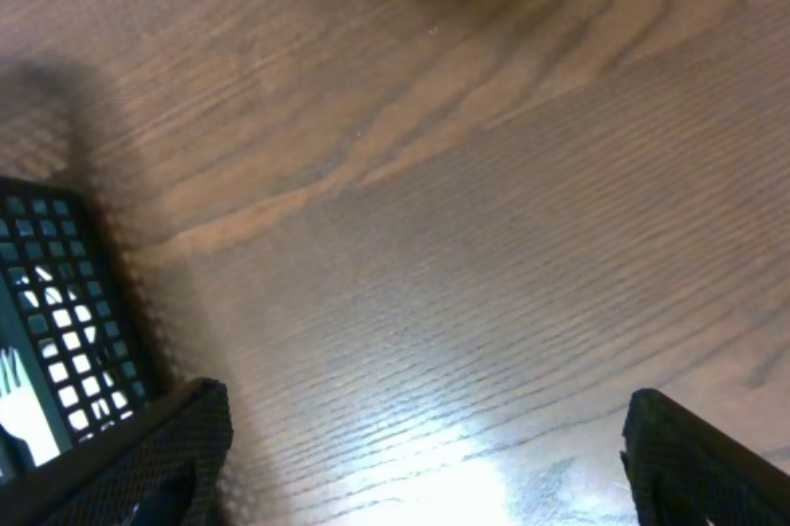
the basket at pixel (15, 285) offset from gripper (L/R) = 18.6 centimeters to the left.
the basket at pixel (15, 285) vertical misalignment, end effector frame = 4.7 centimeters down.
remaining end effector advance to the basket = 13.0 centimeters.
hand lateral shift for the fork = 24.0 centimeters to the left.
